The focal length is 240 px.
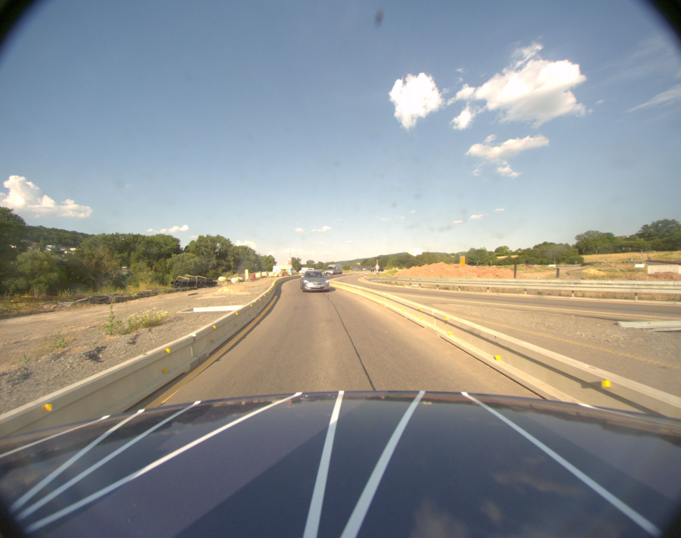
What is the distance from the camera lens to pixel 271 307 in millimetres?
10538

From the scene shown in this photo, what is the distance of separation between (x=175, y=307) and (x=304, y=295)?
6863 millimetres

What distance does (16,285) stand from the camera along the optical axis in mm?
71467

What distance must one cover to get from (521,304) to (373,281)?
22.6m

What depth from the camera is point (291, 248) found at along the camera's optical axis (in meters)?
79.8

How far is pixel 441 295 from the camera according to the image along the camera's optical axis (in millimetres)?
14559

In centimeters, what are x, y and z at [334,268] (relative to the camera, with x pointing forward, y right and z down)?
(5216, -167, -76)

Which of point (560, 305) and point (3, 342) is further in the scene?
point (560, 305)

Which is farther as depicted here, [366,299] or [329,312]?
[366,299]

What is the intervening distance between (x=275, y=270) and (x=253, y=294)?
51.9m

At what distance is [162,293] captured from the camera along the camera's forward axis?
21.7m

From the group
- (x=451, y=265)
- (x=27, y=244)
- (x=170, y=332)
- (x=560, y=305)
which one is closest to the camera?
(x=170, y=332)

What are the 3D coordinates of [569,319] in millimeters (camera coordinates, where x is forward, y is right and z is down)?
(7181, 6849, 1433)

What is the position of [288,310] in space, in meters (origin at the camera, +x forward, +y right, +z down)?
(9.68, -2.17, 1.56)

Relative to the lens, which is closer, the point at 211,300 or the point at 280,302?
the point at 280,302

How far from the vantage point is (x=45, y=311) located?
12.4 m

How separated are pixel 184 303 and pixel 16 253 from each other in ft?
392

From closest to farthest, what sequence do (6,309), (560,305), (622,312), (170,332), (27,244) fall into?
(170,332) < (622,312) < (560,305) < (6,309) < (27,244)

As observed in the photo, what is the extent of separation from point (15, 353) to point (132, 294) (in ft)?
56.2

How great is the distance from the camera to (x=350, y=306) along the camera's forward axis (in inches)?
401

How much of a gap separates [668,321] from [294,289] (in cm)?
1839

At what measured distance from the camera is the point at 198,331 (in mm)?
6701

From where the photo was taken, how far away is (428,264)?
179ft
